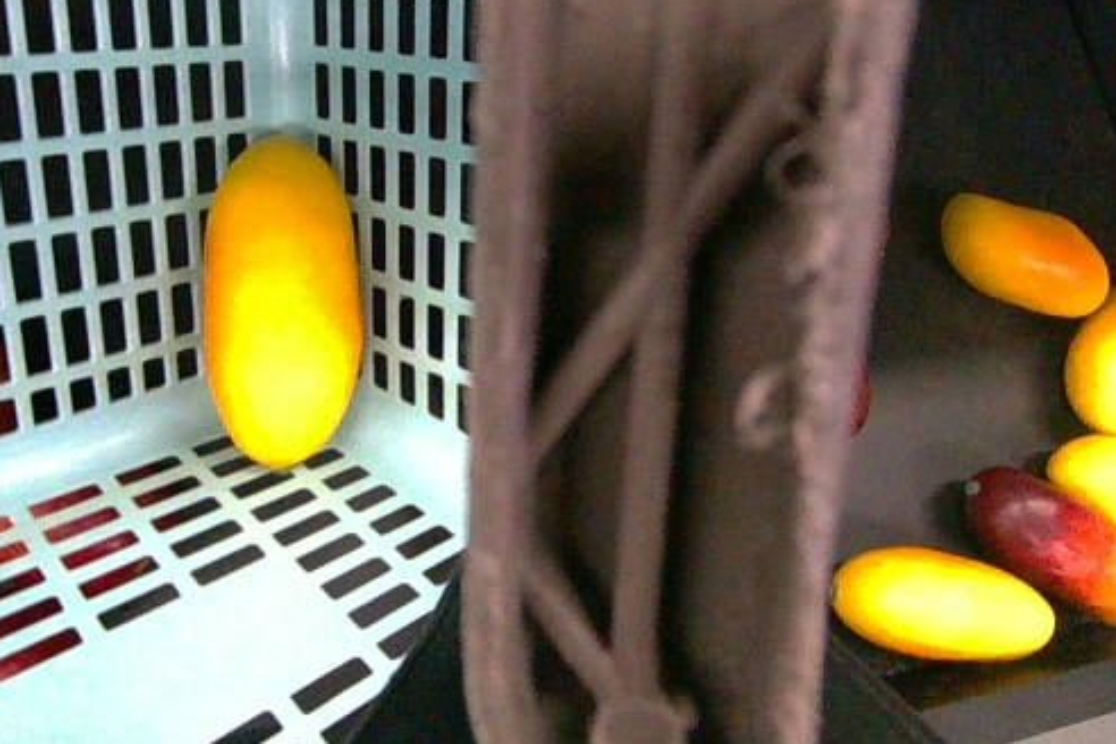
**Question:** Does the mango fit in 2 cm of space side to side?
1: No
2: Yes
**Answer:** 1: No

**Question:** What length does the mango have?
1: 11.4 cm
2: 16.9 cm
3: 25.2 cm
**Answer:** 1: 11.4 cm

